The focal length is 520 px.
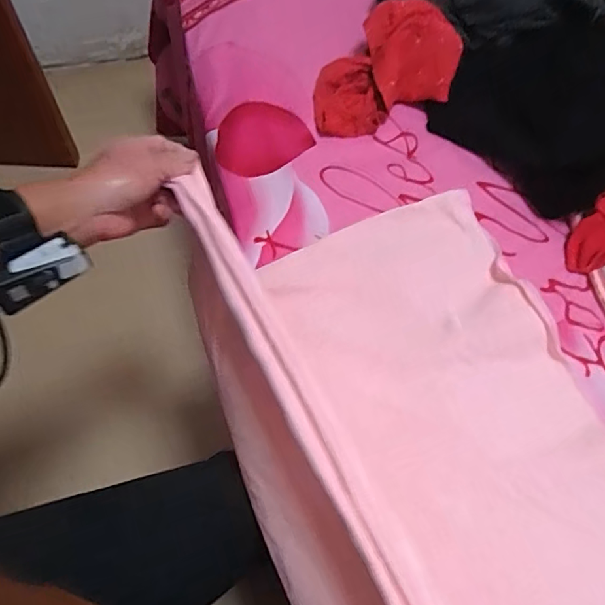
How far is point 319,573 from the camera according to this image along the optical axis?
0.449m

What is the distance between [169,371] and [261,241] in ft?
1.747

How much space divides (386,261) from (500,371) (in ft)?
0.610

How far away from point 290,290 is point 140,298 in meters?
0.521

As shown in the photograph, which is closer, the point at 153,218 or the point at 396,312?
the point at 153,218

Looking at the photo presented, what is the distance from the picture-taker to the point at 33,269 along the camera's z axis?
0.380 metres

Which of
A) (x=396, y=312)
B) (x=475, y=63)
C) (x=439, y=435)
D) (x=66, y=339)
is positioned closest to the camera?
(x=439, y=435)

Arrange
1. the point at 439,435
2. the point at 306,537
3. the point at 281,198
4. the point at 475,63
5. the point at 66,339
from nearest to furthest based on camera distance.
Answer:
1. the point at 306,537
2. the point at 439,435
3. the point at 281,198
4. the point at 475,63
5. the point at 66,339

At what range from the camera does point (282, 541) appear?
1.539 ft

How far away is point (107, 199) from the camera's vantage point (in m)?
0.446

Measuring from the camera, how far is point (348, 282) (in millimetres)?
642

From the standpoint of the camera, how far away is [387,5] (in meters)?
0.777

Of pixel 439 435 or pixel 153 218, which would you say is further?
pixel 439 435

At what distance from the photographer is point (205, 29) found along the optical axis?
88.3 centimetres

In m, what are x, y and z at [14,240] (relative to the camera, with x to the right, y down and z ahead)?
(-0.215, -0.046, 0.393)

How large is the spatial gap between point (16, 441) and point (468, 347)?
93.5 cm

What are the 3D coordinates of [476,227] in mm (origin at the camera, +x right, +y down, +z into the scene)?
(219, -93, 664)

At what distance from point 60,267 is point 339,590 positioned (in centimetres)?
35.2

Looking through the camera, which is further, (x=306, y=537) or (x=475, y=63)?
(x=475, y=63)

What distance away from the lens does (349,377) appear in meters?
0.587

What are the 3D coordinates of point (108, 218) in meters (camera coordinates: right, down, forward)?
(-0.167, -0.071, 0.455)

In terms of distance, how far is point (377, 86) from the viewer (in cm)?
75.2

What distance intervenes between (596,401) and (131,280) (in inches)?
32.52
